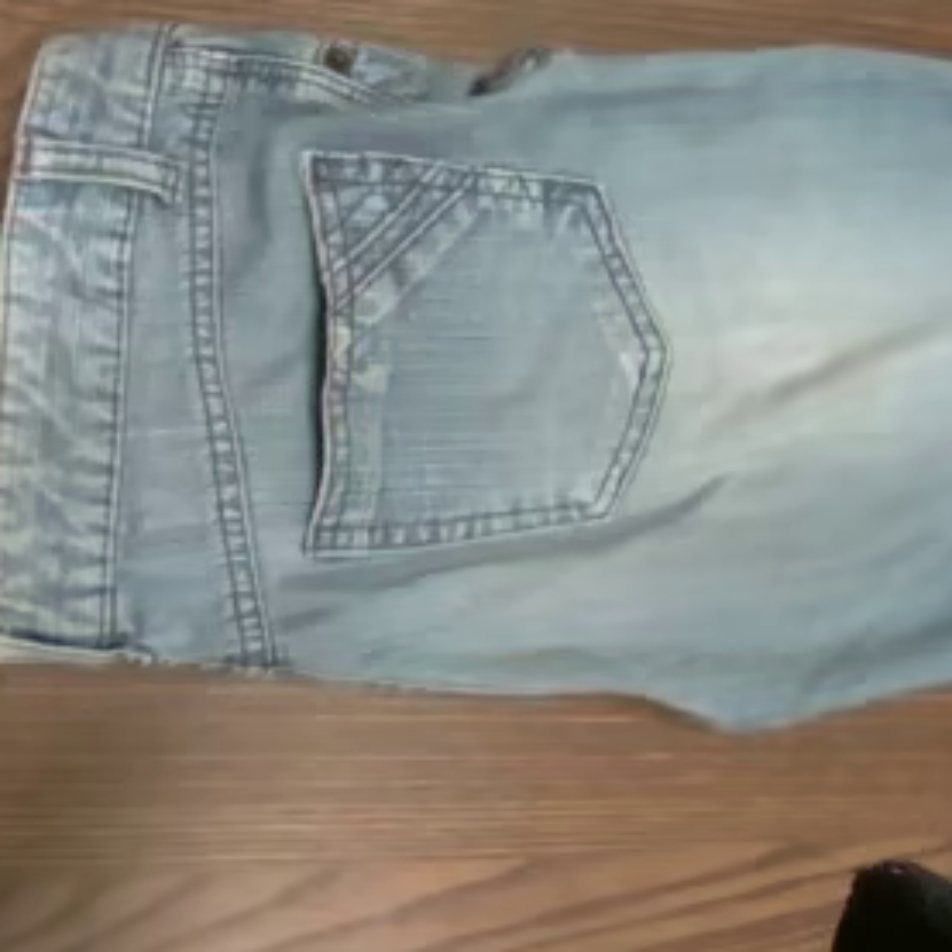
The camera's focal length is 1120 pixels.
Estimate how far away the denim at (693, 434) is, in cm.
40.1
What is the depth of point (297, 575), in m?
0.366
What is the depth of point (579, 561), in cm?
39.3
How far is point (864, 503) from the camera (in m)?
0.411
